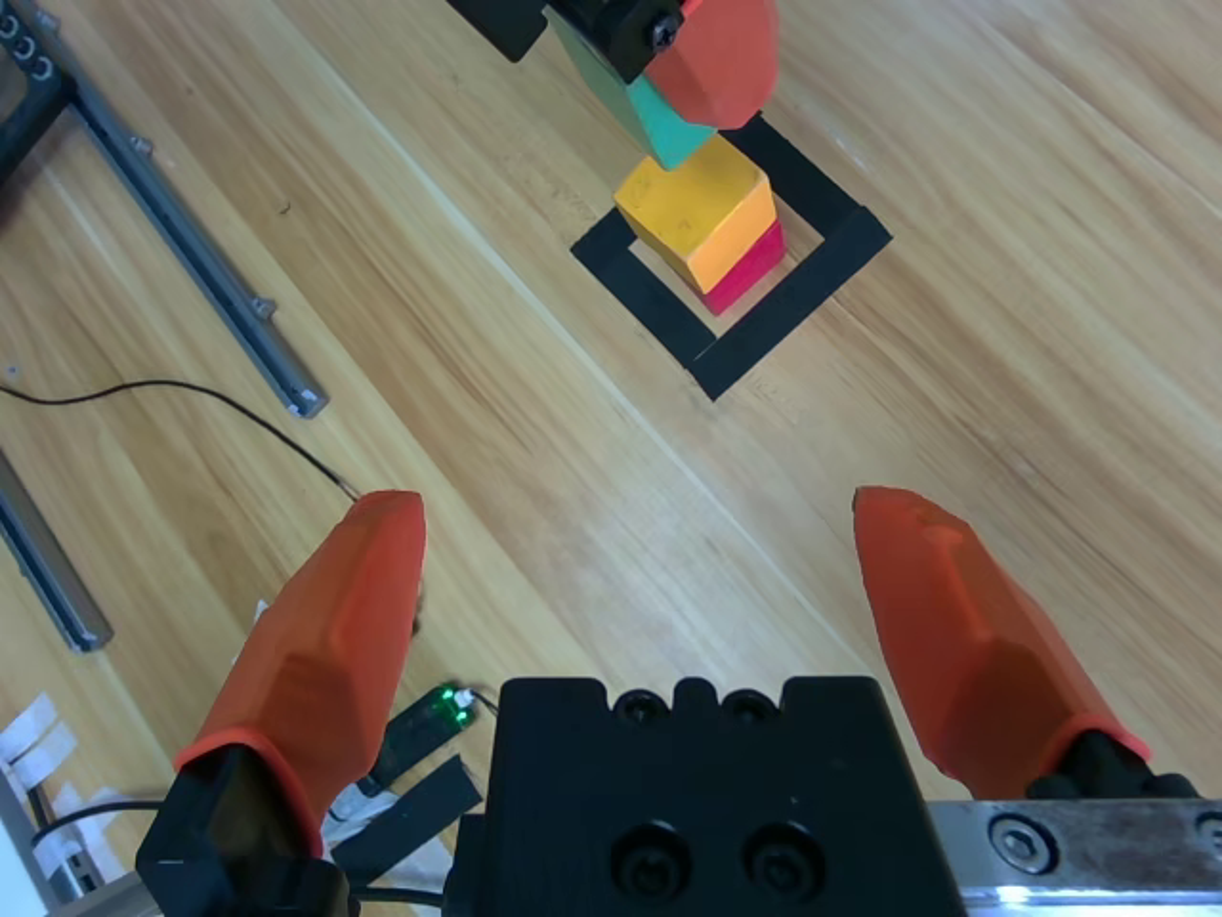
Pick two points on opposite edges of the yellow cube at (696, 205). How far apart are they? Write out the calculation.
Real size ≈ 4.3 cm
Endpoints: (655, 249), (743, 156)
Apparent size = sqrt((743 - 655)^2 + (249 - 156)^2) = 128 px
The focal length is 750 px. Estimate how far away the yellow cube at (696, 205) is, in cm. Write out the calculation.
Depth = focal length * real size / apparent size = 750 * 4.3 / 128 = 25.2 cm
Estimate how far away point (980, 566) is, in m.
0.111
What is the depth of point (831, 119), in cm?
32.6
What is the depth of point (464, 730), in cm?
35.5
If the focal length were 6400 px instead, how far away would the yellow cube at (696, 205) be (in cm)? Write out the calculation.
Depth = focal length * real size / apparent size = 6400 * 4.3 / 128 = 215.0 cm
